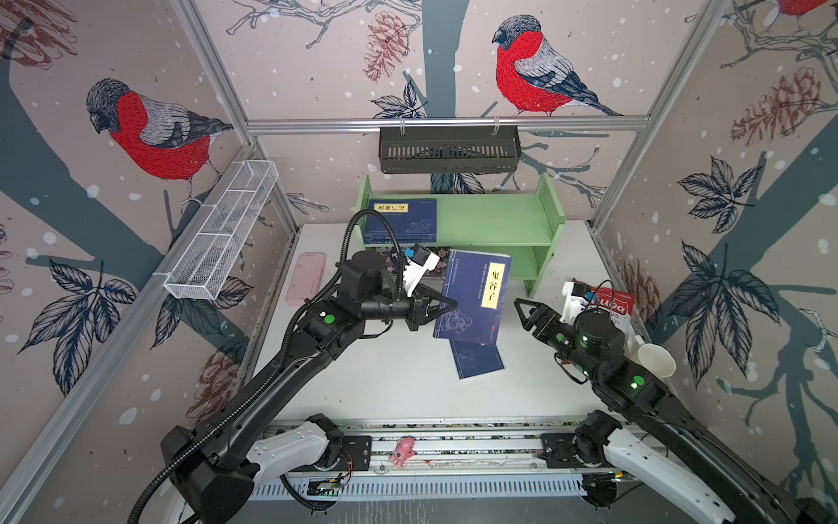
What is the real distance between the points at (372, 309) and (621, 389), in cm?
42.9
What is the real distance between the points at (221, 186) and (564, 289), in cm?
88.2
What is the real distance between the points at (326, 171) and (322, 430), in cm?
78.6
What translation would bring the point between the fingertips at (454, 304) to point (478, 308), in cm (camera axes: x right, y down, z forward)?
4.8, 0.9, 0.4
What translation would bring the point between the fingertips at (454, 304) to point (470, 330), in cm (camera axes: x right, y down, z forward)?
3.3, 5.4, 1.0
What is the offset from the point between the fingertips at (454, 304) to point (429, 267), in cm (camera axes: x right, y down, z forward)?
-4.9, -7.4, -5.3
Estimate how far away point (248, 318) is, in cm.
99.1
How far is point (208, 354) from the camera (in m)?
0.818
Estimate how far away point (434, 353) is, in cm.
90.6
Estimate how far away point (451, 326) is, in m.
0.634
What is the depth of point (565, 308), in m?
0.642
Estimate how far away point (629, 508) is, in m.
0.684
